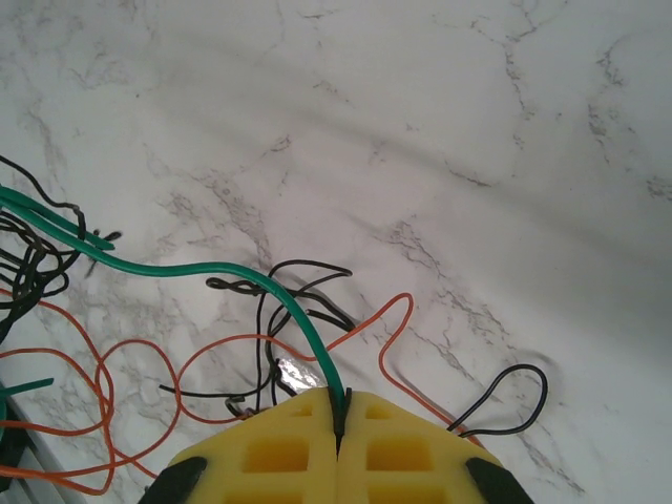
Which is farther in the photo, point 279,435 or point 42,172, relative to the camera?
point 42,172

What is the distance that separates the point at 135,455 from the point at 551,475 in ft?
0.779

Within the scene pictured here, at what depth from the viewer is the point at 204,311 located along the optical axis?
24.3 cm

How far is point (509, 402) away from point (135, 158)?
270 mm

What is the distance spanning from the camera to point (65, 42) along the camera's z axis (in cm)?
33.9

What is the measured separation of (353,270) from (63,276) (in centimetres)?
24.4

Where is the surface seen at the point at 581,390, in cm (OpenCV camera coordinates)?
(9.0, 5.0, 15.2)

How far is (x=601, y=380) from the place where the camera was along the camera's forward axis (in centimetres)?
14.9

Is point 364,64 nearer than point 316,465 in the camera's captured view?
No

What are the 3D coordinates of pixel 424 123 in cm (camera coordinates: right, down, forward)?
(4.0, -6.0, 18.8)

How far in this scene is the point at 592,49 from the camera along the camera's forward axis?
0.159m

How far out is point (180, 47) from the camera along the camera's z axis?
10.67 inches

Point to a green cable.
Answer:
(210, 271)

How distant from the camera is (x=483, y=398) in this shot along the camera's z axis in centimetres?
16.7

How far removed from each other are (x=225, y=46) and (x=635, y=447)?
28.2 cm

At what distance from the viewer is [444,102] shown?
0.185 meters

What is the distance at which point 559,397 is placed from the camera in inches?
6.10
